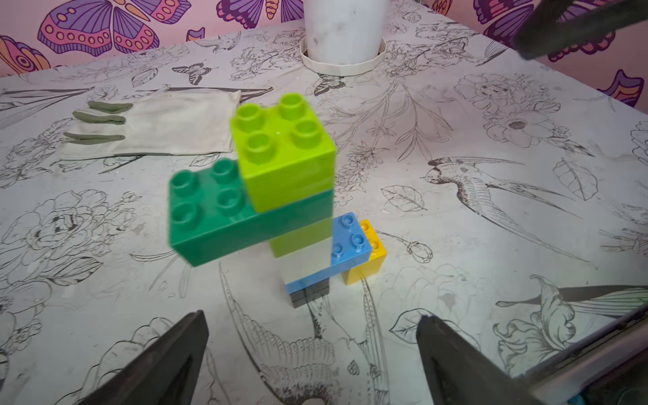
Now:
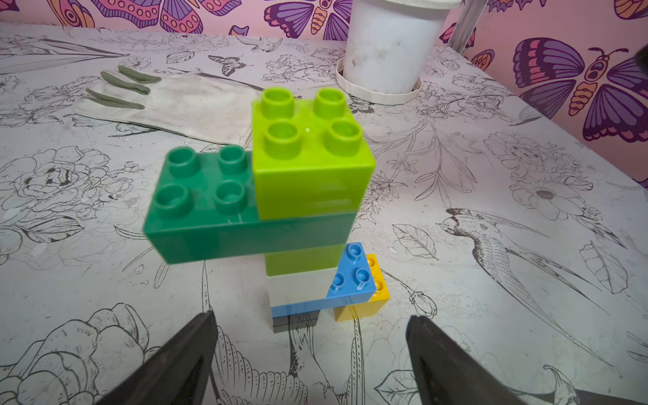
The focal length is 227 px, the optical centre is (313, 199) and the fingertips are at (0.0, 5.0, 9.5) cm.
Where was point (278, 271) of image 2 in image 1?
[283, 252]
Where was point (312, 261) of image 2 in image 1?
[309, 236]
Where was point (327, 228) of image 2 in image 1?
[314, 206]
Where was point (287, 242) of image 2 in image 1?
[284, 226]
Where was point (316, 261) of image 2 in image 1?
[312, 236]
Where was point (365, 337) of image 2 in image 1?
[373, 292]
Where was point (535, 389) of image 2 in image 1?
[524, 297]
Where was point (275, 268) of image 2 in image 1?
[280, 250]
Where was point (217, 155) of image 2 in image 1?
[210, 170]
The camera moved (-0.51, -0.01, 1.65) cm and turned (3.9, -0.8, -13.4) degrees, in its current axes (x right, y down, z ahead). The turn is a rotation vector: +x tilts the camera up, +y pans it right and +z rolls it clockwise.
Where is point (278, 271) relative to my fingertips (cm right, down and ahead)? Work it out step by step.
Match in image 1: (283, 252)
Lens distortion: small, but non-square pixels can throw off triangulation
Depth by eye ≈ 9.6 cm
Right of the camera ≈ -1.5 cm
Down from the camera ≈ 2.9 cm
From the fingertips = (right, down, depth) - fingertips = (-1.5, 2.9, 9.6) - (0.0, 5.0, 9.5) = (-1.5, -2.1, 0.1) cm
Between the fingers? no
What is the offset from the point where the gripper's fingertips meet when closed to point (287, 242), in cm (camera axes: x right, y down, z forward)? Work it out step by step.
Match in image 1: (284, 226)
Lens distortion: small
Without the rotation = (284, 226) rotated by (-3.9, 0.8, 13.4) degrees = (280, 234)
Parallax in y = 234 - 242 = -8 px, too small to triangulate
Depth by eye ≈ 7.8 cm
Right of the camera = (x - centre x) * depth / focal length = (287 - 313) * 7.8 / 227 = -0.9 cm
Down from the camera = (y - centre y) * depth / focal length = (242 - 199) * 7.8 / 227 = 1.5 cm
From the fingertips = (right, down, depth) - fingertips = (-0.9, 1.5, 7.8) - (0.0, 5.0, 9.5) = (-0.9, -3.5, -1.7) cm
Between the fingers? no
